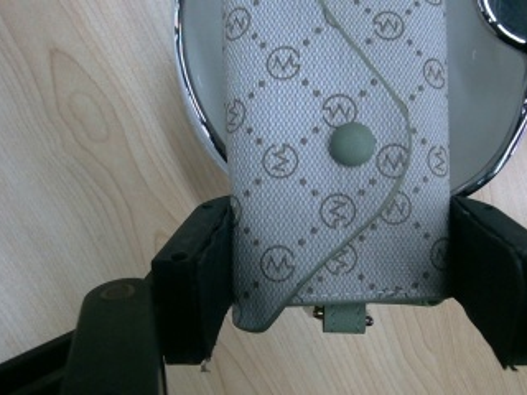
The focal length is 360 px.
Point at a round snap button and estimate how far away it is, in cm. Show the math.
Location: (338, 148)
Endpoints: (329, 137), (373, 151)
Apparent span = sqrt((373 - 329)**2 + (151 - 137)**2) = 46 px
Real span ~ 1.0 cm
Depth = focal length * real span / apparent span = 360 * 1.0 / 46 = 7.8 cm
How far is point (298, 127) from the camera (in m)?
0.081
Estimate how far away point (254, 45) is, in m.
0.080
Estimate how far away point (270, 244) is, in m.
0.081
